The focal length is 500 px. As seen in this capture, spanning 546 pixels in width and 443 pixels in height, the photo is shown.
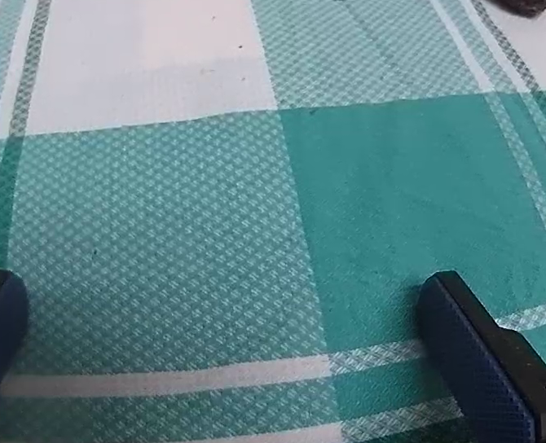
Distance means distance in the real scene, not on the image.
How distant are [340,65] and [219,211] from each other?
65 mm

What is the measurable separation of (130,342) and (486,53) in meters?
0.151

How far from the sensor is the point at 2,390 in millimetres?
100

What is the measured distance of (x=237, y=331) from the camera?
0.113m

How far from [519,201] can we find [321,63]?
7.5cm

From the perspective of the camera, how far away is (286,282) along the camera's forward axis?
119 millimetres

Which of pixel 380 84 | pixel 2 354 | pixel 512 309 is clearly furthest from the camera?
pixel 380 84

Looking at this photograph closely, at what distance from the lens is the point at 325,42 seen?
0.160 metres

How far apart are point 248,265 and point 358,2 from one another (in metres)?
0.111

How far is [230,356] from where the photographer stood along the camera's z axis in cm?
11.0

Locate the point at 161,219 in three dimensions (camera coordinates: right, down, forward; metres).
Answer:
(-0.028, 0.000, 0.125)

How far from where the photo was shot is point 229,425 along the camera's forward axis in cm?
10.2

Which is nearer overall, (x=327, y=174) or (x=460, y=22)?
(x=327, y=174)

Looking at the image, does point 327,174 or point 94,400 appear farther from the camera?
point 327,174

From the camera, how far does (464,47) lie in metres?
0.163

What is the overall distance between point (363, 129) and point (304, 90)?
0.022 m

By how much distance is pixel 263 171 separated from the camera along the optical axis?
5.26 inches

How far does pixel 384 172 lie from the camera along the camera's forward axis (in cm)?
13.6

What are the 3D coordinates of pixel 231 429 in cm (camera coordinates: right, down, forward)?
(-0.8, 4.5, 10.2)

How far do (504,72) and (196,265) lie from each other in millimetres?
125

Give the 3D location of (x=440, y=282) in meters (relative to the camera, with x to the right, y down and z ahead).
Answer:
(0.037, 0.014, 0.108)

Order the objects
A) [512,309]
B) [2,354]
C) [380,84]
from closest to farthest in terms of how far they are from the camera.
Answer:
1. [2,354]
2. [512,309]
3. [380,84]

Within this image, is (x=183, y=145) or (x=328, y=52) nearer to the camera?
(x=183, y=145)
